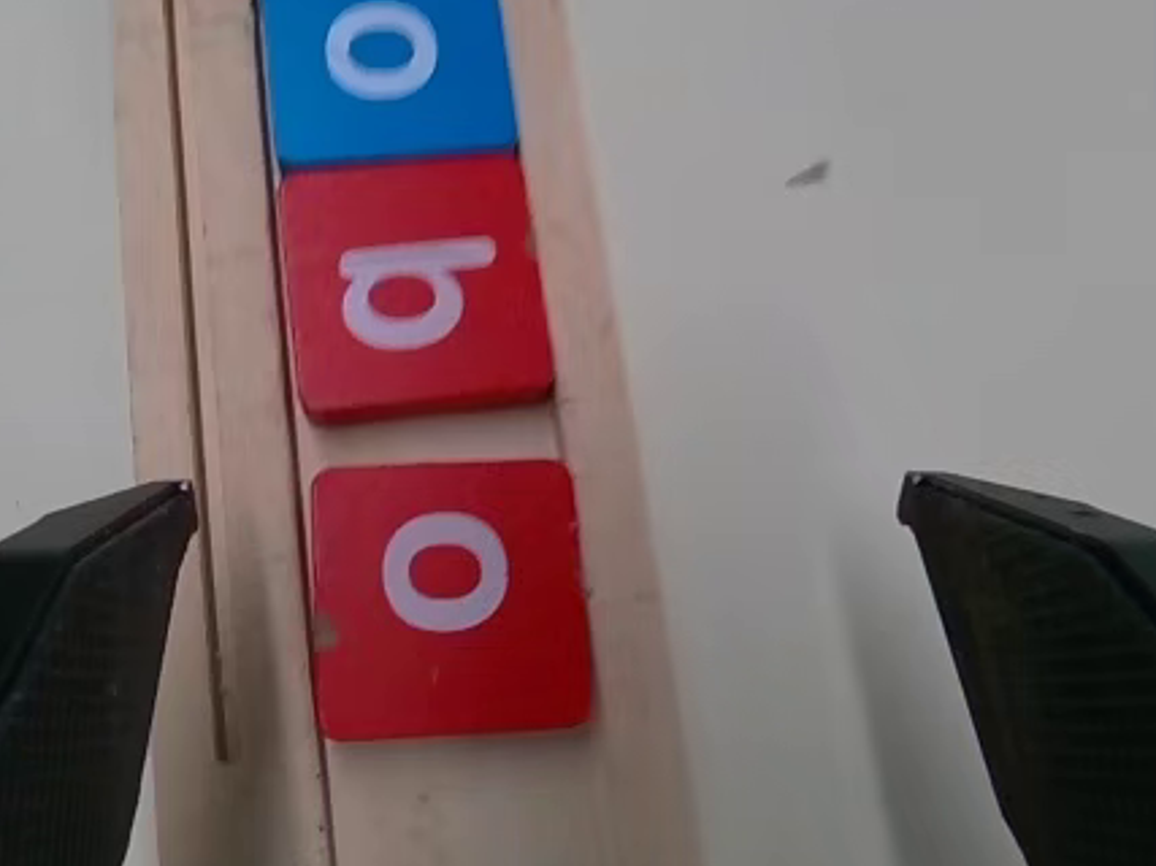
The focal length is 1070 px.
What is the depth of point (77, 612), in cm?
7.4
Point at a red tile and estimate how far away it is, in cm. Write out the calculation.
Pixel: (475, 645)
Opposite edges: (443, 466), (456, 734)
Size in pixels = √((456 - 443)² + (734 - 466)²) = 268 px
Real size ≈ 3.1 cm
Depth = focal length · real size / size in pixels = 1070 · 3.1 / 268 = 12.4 cm
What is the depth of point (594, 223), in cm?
14.7
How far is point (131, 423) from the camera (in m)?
0.137
